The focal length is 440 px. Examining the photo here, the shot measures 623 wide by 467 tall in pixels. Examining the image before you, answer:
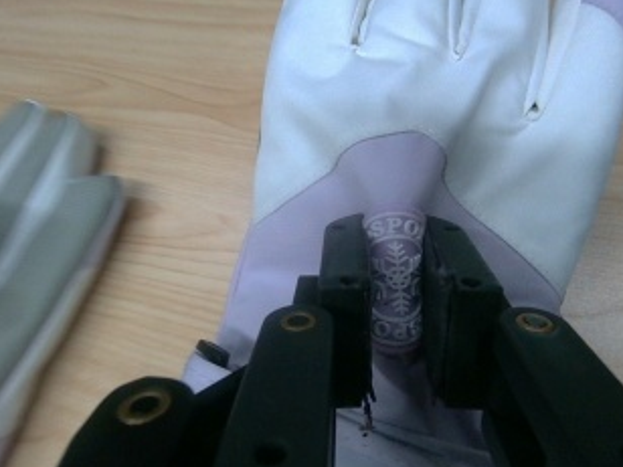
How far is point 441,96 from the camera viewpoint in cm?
12.2

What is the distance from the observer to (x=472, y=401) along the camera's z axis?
0.247 ft

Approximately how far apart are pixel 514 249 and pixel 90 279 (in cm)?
15.4

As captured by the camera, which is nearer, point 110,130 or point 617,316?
point 617,316

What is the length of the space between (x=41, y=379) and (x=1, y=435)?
0.02 meters

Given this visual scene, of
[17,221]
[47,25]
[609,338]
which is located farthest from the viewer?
[47,25]

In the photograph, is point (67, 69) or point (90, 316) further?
point (67, 69)

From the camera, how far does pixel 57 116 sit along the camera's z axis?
0.691 feet

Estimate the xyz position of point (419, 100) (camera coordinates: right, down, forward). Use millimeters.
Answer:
(31, -38, 122)

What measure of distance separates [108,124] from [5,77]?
89mm

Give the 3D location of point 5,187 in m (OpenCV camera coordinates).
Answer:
(-0.127, -0.019, 0.192)

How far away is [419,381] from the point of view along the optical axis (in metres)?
0.09

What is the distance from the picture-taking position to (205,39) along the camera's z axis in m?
0.24

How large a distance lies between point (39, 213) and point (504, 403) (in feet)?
0.60

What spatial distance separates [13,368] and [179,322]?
54 millimetres

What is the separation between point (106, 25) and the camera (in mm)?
264

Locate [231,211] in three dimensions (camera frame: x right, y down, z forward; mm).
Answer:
(-33, -9, 185)

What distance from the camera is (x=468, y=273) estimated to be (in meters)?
0.08

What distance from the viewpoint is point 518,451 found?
6.3cm

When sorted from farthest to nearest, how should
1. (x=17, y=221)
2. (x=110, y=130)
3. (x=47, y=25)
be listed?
(x=47, y=25) > (x=110, y=130) > (x=17, y=221)

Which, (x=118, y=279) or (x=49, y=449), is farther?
(x=118, y=279)

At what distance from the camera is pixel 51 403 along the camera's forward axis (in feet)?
0.55

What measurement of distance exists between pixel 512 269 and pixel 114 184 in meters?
0.15
